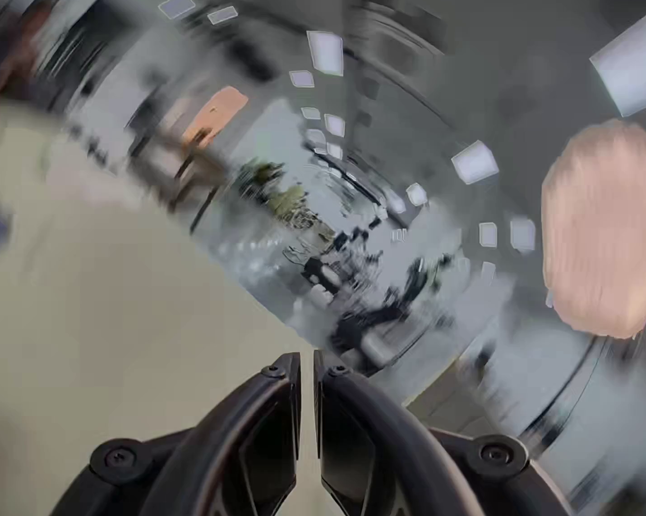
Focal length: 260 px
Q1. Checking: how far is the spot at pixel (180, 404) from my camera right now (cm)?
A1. 34.4 cm

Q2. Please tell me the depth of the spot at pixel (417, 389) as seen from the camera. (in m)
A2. 2.469 m

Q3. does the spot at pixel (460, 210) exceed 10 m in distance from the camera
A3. No

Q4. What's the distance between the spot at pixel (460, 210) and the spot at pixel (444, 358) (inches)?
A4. 131.1 in

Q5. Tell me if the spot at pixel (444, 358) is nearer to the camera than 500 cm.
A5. Yes

